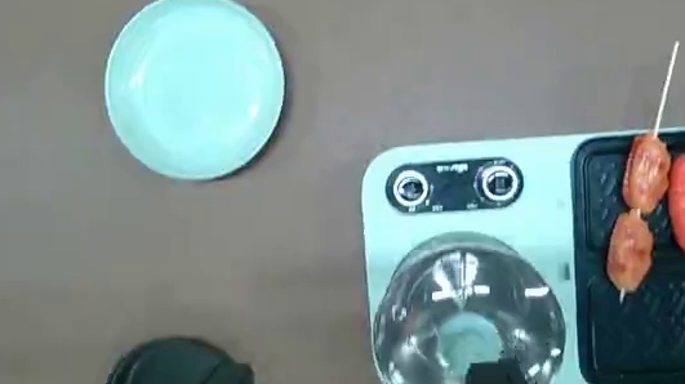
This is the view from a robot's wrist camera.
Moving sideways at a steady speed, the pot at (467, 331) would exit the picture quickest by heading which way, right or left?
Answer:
right
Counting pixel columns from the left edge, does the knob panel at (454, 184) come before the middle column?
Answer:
no
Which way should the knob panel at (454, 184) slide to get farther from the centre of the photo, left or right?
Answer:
right
